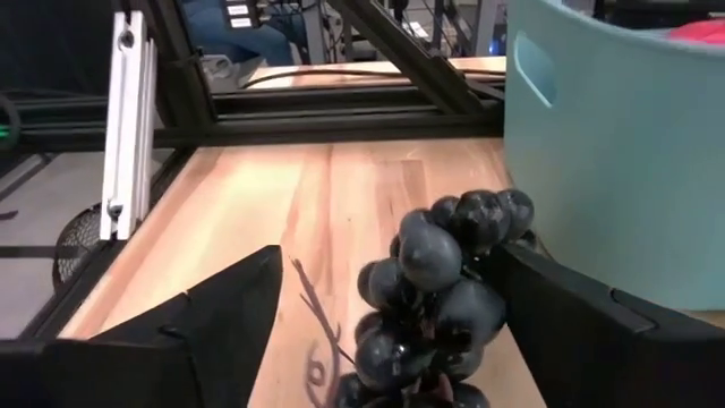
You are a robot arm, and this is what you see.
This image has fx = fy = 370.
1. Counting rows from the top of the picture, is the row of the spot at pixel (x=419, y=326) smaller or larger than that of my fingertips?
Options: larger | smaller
larger
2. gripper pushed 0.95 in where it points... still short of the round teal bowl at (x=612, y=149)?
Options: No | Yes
Yes
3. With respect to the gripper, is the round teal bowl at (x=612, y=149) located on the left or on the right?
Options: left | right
right
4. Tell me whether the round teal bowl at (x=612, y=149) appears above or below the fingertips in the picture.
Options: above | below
above
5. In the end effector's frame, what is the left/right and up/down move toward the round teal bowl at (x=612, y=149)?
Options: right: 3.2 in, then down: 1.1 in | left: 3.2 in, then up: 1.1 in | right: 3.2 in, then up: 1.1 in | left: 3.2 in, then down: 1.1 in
right: 3.2 in, then up: 1.1 in
